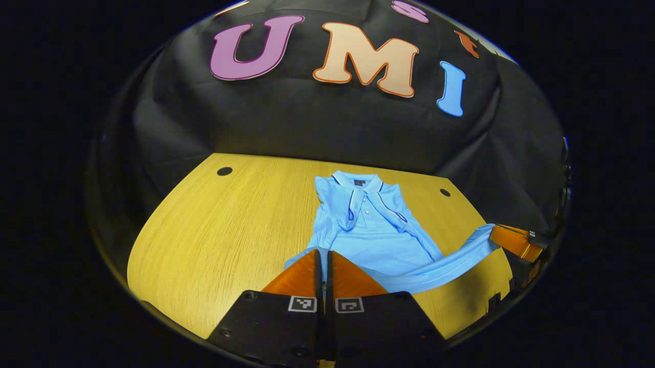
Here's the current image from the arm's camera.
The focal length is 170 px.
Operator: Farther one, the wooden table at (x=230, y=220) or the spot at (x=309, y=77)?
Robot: the spot at (x=309, y=77)
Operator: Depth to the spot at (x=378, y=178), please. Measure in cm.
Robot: 50.7 cm
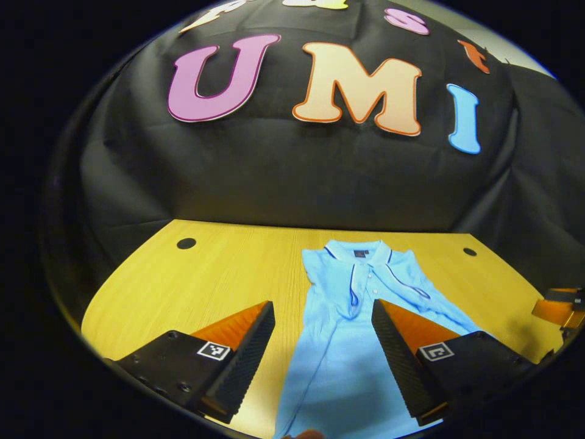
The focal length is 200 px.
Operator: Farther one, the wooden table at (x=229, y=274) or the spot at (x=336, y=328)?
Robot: the wooden table at (x=229, y=274)
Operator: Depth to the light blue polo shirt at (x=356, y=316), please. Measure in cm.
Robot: 24.6 cm
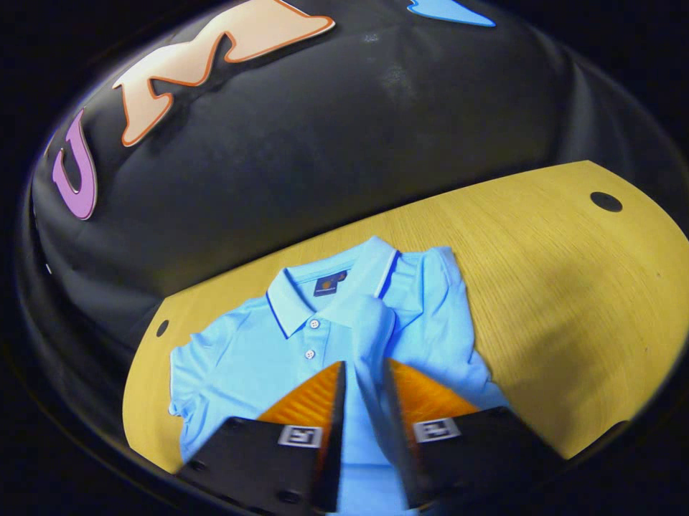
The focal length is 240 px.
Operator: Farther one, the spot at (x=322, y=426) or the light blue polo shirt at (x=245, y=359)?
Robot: the light blue polo shirt at (x=245, y=359)
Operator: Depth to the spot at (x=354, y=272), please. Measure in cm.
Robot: 25.0 cm
